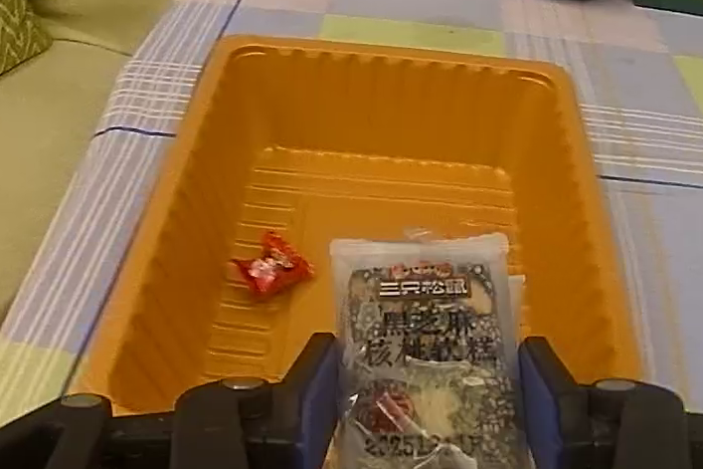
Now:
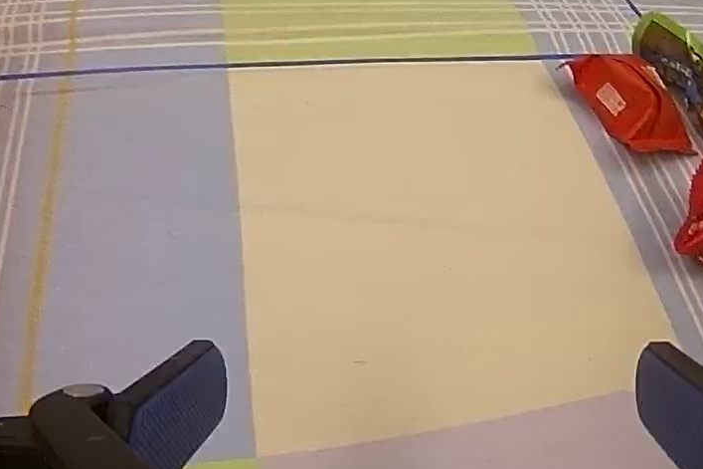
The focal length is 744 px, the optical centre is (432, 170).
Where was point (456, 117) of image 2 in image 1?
out of view
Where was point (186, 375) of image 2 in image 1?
on the gripper
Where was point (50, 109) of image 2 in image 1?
[637, 203]
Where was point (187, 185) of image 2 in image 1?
out of view
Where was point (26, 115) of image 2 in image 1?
[623, 204]
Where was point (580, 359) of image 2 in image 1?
out of view
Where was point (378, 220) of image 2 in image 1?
out of view
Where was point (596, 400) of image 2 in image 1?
out of view
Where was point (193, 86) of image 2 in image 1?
out of view
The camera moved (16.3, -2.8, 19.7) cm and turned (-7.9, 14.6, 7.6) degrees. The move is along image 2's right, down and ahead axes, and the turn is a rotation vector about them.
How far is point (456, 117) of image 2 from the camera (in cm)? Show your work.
In image 1: out of view, so can't triangulate
Estimated depth ≈ 30.9 cm
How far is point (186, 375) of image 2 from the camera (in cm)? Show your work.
In image 1: it moves with the camera, so can't triangulate
Estimated depth ≈ 11.3 cm
